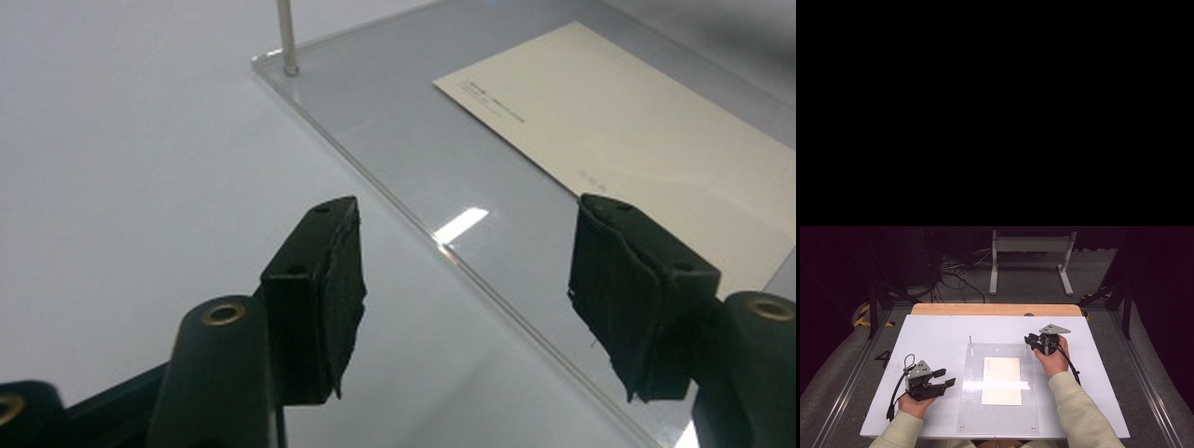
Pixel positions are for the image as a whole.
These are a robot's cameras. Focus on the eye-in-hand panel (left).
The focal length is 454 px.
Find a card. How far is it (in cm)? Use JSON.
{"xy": [646, 147], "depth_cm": 23.6}
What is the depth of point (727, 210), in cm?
21.5
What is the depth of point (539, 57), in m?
0.28
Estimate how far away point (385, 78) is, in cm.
24.4
